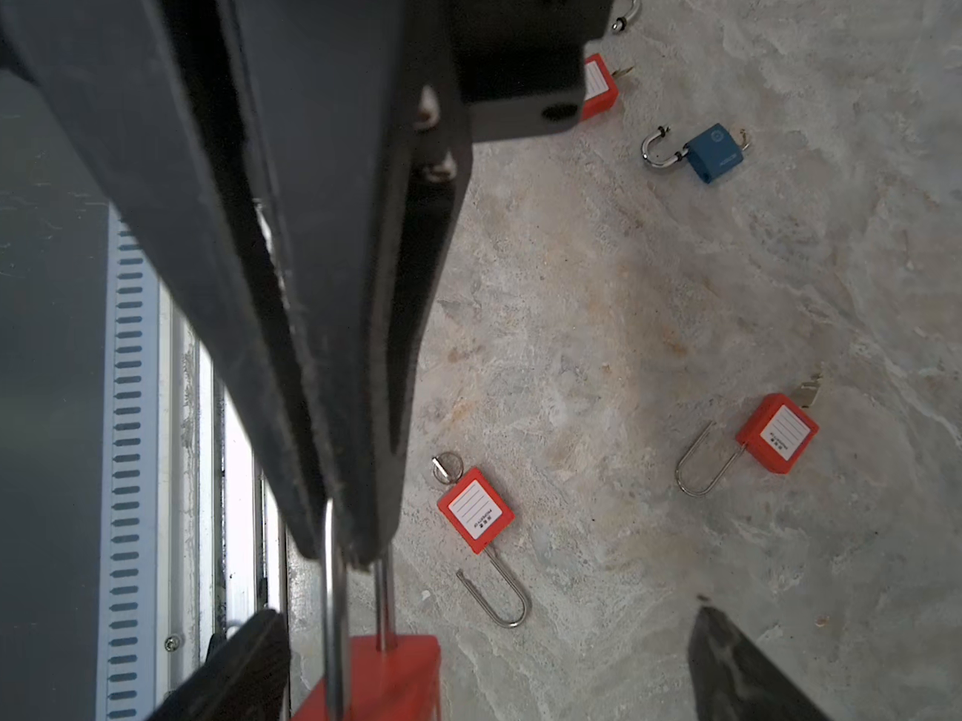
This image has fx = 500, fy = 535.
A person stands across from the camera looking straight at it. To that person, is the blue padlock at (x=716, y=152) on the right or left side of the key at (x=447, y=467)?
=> left
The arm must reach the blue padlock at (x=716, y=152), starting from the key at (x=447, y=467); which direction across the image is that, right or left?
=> right
